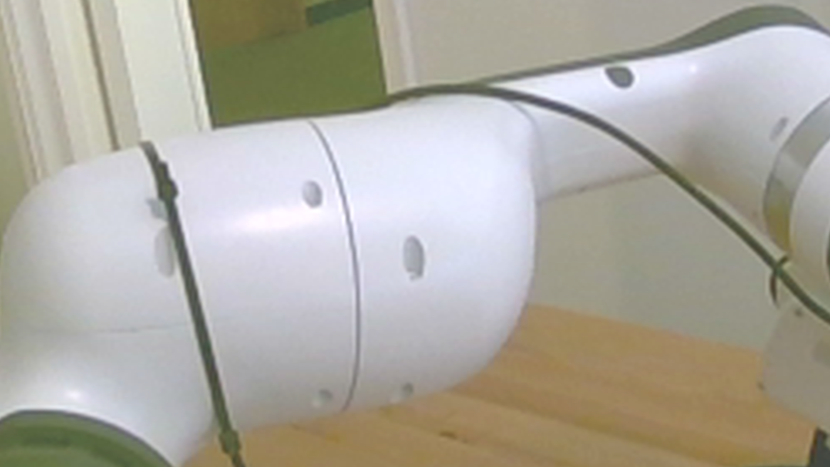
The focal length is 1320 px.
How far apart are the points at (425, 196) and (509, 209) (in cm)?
3.5
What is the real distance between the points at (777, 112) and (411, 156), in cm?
20.2
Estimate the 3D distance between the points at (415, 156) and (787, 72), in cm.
21.6
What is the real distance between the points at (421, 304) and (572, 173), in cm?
17.4
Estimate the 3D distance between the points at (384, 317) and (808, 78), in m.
0.248
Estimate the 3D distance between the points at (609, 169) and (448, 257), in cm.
18.5
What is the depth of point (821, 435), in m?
0.718
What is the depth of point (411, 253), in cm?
43.7
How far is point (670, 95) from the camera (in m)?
0.614
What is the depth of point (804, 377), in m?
0.707
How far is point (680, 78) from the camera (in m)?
0.618
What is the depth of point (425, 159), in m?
0.456
